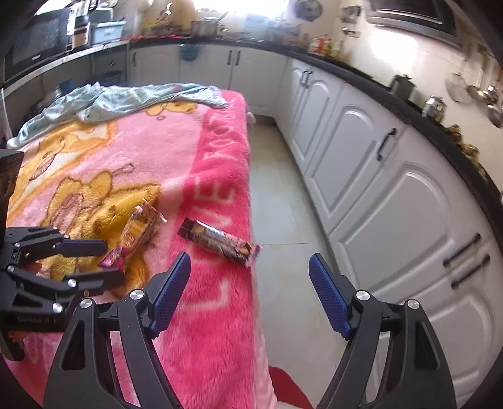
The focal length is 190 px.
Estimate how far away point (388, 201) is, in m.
0.486
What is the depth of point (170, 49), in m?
0.990
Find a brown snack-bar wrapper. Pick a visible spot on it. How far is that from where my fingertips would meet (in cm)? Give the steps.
Where the fingertips would meet: at (251, 260), depth: about 12.9 cm
Brown snack-bar wrapper: at (243, 252), depth: about 18.1 cm
Ahead = object depth - fingertip depth = 18.1 - 12.9 = 5.2 cm
Right of the fingertips: about -0.7 cm
Down from the fingertips: about 0.7 cm
Total distance = sqrt(ahead^2 + right^2 + down^2) = sqrt(5.2^2 + (-0.7)^2 + 0.7^2) = 5.3 cm
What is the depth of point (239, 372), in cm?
11.4
